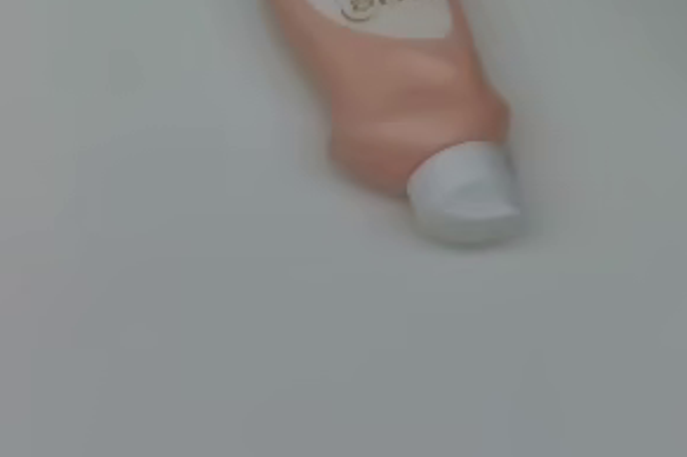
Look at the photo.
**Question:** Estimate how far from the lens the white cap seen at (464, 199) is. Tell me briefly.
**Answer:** Around 379 mm.

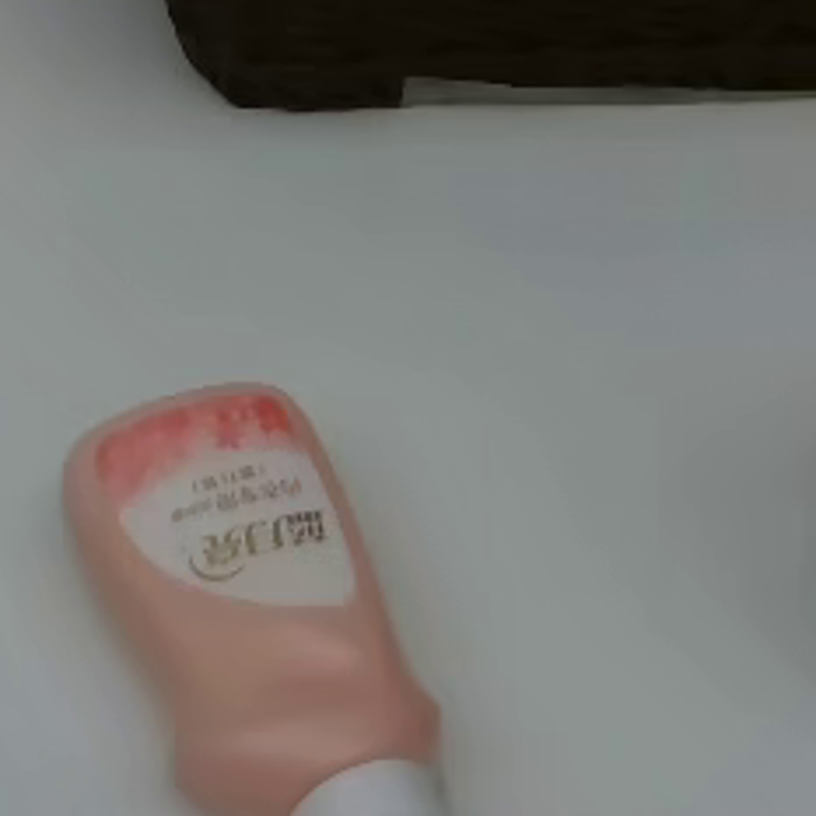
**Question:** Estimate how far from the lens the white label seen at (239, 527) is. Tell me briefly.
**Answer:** Around 414 mm.

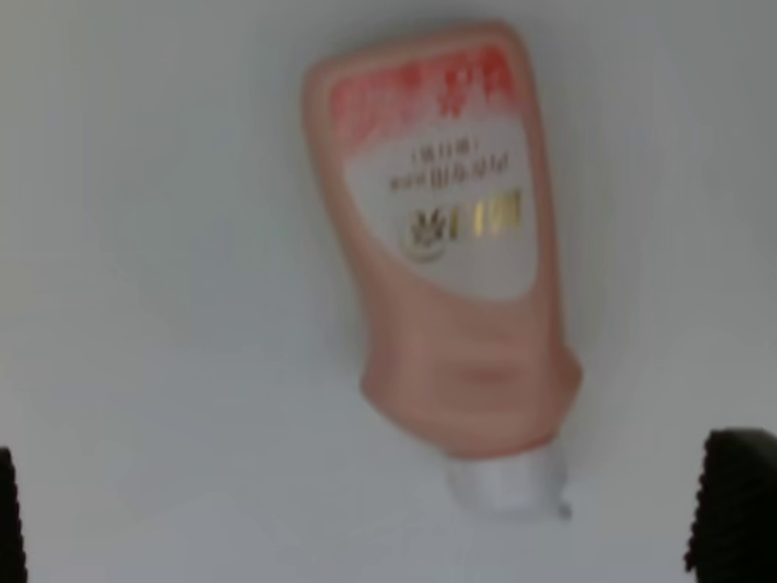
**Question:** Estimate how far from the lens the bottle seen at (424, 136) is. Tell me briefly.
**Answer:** Around 228 mm.

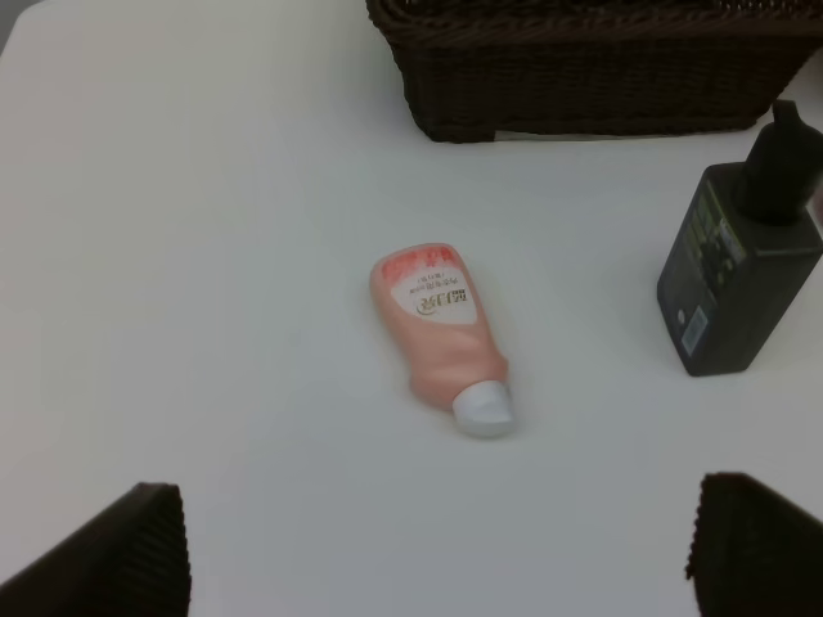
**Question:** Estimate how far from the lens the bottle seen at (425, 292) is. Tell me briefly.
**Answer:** Around 416 mm.

